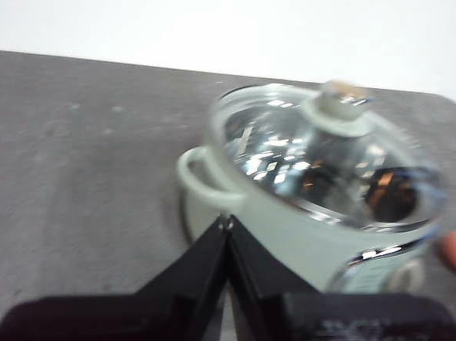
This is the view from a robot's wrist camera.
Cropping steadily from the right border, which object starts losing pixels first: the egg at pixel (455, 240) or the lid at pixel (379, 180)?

The egg.

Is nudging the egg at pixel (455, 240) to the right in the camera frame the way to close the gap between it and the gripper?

No.

